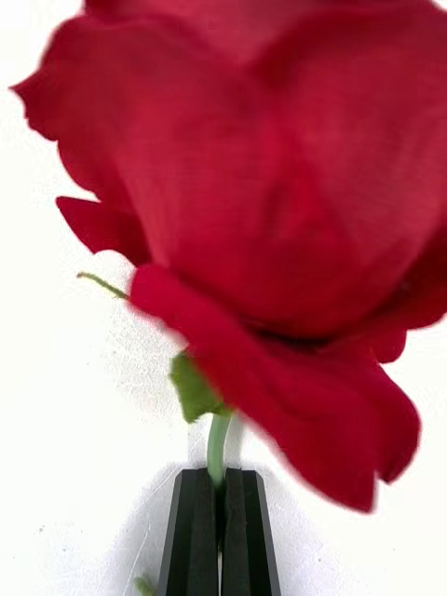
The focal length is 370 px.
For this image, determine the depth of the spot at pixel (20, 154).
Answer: 10.2 cm.
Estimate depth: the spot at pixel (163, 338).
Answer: 10.2 cm.
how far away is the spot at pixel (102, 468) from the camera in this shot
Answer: 10.1 cm.
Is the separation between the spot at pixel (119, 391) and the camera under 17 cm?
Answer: Yes.
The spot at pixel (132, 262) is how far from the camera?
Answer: 10.2 cm.
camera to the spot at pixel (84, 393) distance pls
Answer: 10.2 cm.
